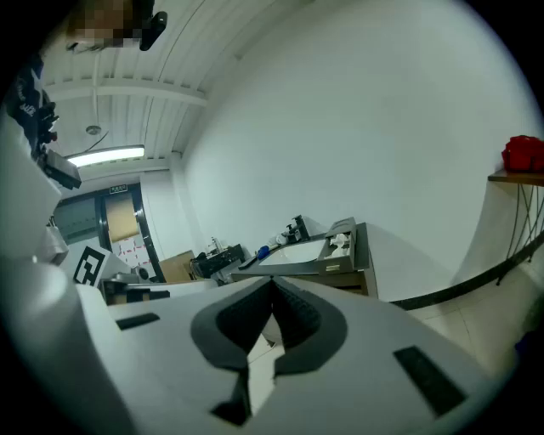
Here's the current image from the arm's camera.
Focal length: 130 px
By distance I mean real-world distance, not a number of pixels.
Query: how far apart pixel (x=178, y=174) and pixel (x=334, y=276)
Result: I get 277.5 centimeters.
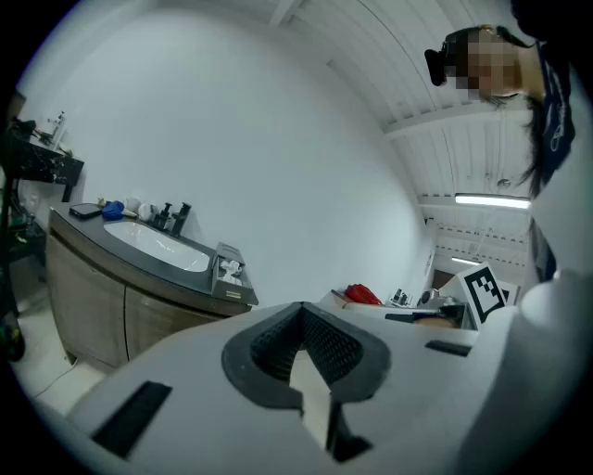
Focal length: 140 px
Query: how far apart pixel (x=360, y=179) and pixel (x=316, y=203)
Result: I get 64.3 centimeters.
